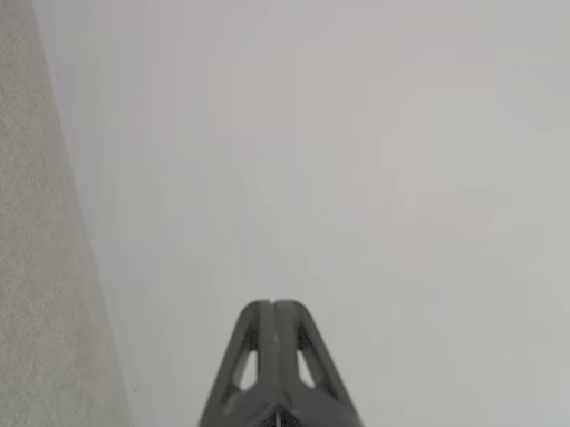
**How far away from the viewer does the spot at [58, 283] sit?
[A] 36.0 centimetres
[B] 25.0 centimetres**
A

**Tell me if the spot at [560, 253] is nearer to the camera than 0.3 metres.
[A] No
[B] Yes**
A

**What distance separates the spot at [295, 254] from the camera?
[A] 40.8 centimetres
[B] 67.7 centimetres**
B

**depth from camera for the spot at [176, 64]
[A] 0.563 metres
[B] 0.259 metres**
A

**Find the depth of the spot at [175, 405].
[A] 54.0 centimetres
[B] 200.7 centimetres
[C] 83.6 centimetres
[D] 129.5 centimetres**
C

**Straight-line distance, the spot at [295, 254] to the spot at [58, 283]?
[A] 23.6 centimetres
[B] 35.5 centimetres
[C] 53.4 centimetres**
B

